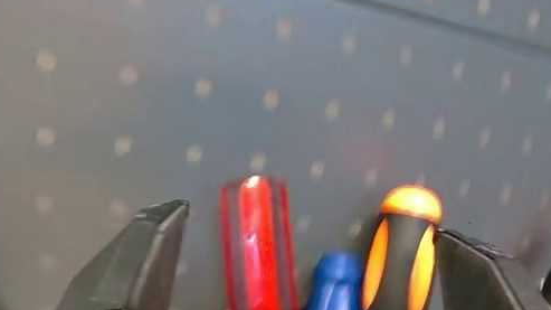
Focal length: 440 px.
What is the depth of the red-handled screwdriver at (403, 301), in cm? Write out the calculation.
Actual size ≈ 2.3 cm
Edge pixels: (363, 293), (427, 306)
Apparent size = √((427 - 363)² + (306 - 293)²) = 65 px
Depth = focal length · actual size / apparent size = 440 · 2.3 / 65 = 15.6 cm
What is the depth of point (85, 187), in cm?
16.1
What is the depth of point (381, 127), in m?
0.174
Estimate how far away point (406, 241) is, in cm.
15.7
